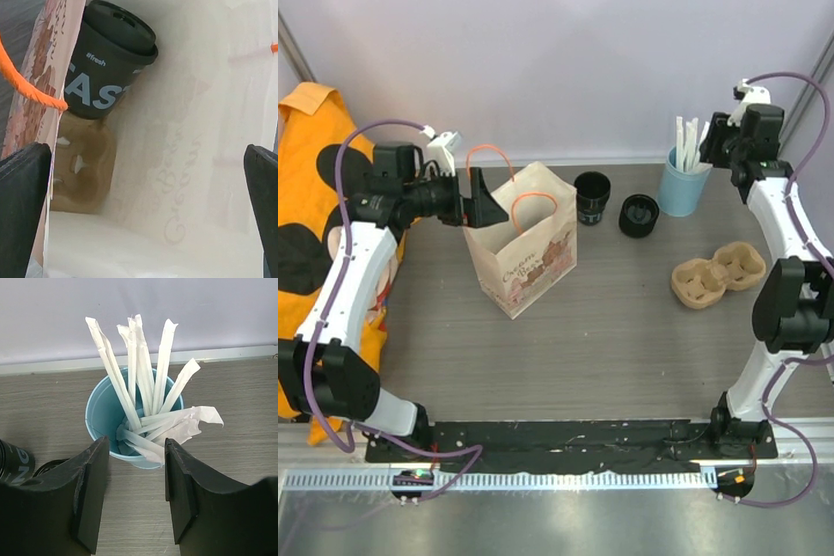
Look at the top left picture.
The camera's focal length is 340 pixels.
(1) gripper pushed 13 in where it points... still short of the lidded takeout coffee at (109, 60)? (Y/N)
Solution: N
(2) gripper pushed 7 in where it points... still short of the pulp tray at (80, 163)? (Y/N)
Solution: N
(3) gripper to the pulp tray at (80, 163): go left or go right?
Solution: left
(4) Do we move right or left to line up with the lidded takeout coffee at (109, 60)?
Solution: left
